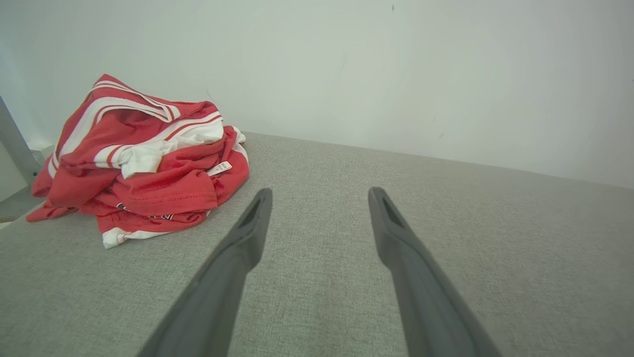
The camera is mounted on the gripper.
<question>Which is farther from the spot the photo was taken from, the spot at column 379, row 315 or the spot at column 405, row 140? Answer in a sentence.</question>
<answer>The spot at column 405, row 140, it's more distant.</answer>
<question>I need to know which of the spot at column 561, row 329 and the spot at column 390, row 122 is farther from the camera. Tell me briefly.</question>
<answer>the spot at column 390, row 122</answer>
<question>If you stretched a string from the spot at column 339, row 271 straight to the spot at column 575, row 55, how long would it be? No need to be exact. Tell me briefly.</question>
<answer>roughly 27 inches</answer>
